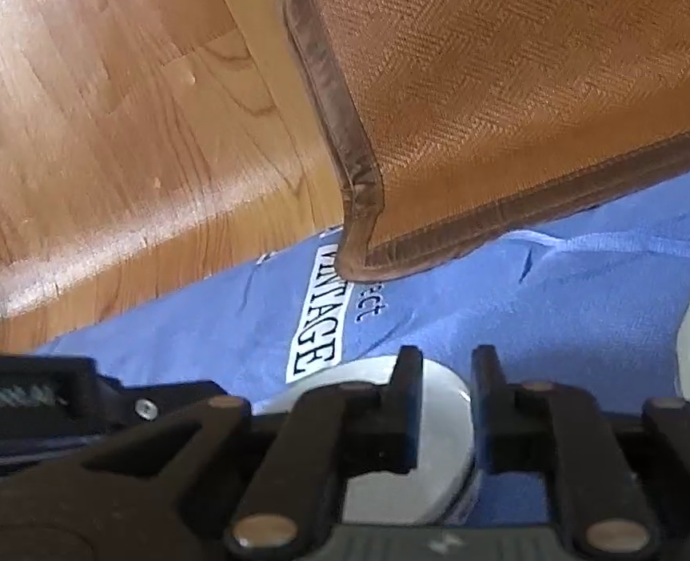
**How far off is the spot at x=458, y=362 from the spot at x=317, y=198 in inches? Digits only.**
13

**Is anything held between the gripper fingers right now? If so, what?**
Nothing, the gap between them is empty

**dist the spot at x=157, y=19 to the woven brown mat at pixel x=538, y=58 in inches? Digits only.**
14

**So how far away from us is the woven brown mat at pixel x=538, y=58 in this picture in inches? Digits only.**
18

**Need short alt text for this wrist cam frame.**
Gripper above blue printed cloth on wood floor

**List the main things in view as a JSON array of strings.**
["robot gripper", "blue cloth with printed text", "brown woven mat", "white round dish", "wood-look floor"]

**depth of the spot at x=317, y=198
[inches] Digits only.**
22

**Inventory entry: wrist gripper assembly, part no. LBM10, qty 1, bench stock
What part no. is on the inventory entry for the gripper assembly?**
The part number listed is LBM10.

